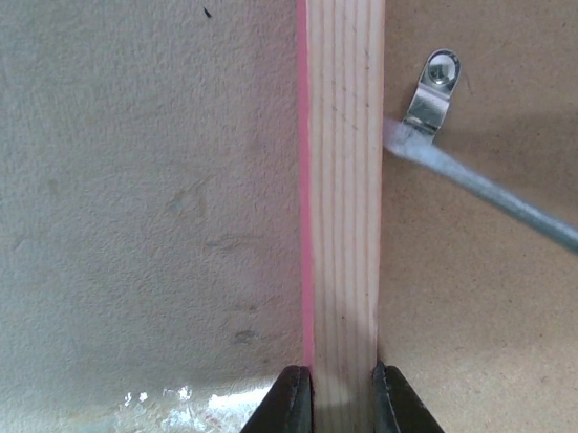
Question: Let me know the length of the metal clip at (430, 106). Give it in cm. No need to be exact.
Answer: 2 cm.

